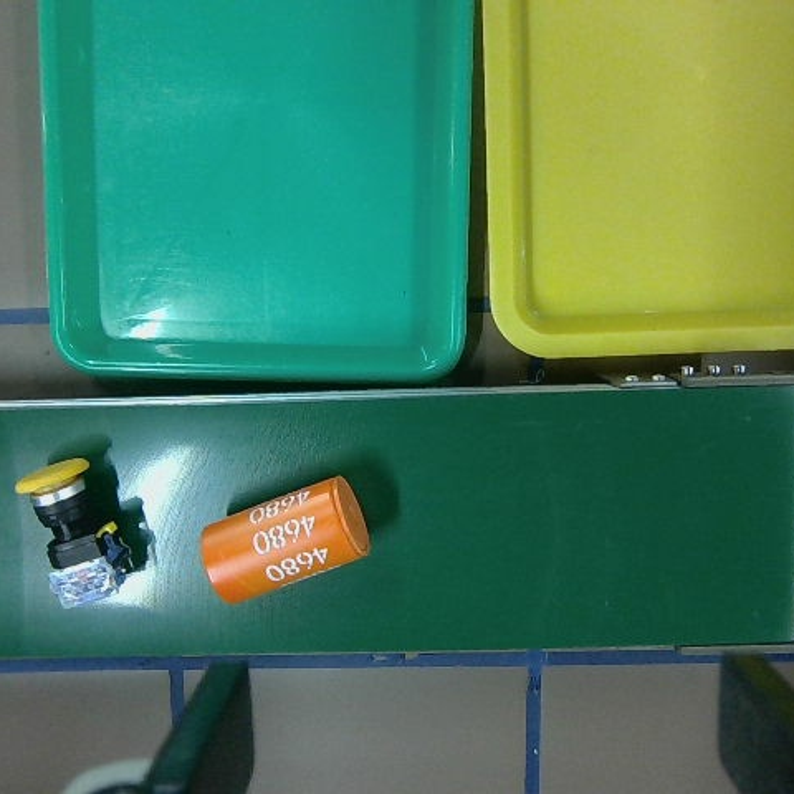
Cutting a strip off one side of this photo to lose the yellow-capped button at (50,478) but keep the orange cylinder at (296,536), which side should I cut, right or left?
left
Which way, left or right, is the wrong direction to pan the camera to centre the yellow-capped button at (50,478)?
right
